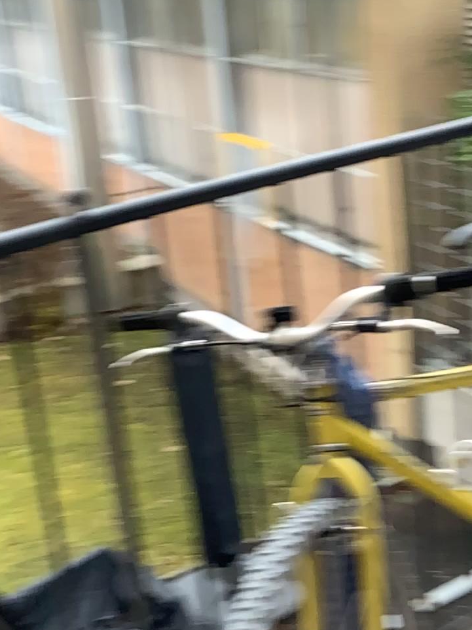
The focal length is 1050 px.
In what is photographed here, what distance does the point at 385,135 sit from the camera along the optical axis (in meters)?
2.05

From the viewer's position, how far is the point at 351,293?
147cm

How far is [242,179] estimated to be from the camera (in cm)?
171

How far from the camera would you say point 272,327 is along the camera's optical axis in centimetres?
154

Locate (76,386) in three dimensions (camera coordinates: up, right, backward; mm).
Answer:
(-107, -242, -1594)

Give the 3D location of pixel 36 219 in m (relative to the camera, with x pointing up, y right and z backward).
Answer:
(0.14, -0.30, -1.56)

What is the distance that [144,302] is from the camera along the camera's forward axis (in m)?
1.64

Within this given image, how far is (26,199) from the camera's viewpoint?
5.59ft

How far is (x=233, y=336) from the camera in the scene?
5.09ft

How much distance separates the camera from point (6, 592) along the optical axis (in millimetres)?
1558

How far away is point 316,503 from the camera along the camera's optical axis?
1.58 metres

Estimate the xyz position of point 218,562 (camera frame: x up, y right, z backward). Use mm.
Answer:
(-363, -26, -1562)
